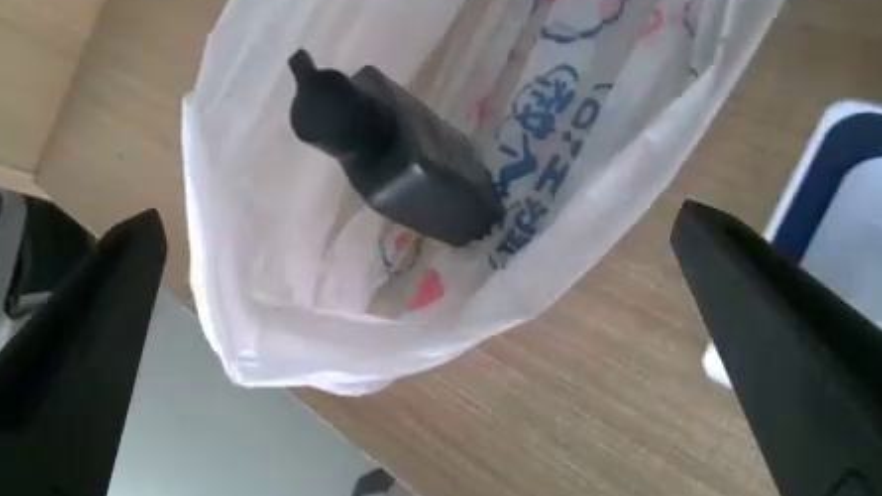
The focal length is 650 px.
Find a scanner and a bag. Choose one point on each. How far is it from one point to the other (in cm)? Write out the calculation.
Scanner: pixel (425, 169), depth ≈ 27.1 cm
Bag: pixel (326, 332), depth ≈ 30.8 cm
Difference in the image plane ≈ 8.4 cm
Depth difference = 30.8 - 27.1 = 3.7 cm
Total distance = √(difference in the image plane² + depth difference²) = √(8.4² + 3.7²) = 9.2 cm
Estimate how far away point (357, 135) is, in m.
0.26
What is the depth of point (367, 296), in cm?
36.4
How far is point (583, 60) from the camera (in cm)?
33.6
